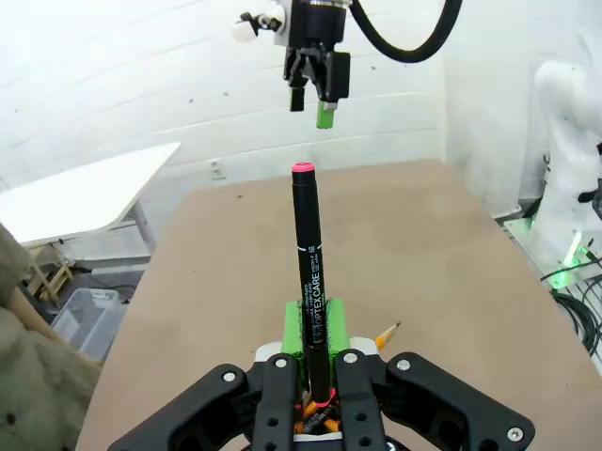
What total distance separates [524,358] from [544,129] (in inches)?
70.15

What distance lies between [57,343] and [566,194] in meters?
0.91

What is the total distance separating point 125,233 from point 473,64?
216.8cm

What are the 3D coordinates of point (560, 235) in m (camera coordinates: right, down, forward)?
(0.511, 0.010, 0.535)

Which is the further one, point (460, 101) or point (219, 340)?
point (460, 101)

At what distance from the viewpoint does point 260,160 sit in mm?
1651

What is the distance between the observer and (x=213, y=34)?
1303 millimetres

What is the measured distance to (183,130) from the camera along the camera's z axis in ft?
5.12

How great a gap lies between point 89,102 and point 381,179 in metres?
1.59

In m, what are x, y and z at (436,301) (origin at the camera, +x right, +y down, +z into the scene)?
(0.169, 0.088, 0.394)

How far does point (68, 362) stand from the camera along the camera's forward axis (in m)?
0.41

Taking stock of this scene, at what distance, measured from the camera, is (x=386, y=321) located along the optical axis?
38.3 cm

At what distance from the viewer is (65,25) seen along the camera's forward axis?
120.5 centimetres

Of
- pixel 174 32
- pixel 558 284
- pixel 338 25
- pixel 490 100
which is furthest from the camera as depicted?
pixel 490 100

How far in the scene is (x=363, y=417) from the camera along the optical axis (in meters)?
0.08

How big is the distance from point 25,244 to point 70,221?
162 millimetres

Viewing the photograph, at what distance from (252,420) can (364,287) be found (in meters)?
0.35

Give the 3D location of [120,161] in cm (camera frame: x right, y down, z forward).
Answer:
(-65.0, -25.1, 109.9)

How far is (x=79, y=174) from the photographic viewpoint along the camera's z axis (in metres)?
1.09

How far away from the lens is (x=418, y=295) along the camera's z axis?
16.05 inches

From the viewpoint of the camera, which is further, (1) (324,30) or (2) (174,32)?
(2) (174,32)

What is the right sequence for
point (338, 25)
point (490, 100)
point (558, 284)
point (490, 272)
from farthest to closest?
point (490, 100)
point (558, 284)
point (490, 272)
point (338, 25)
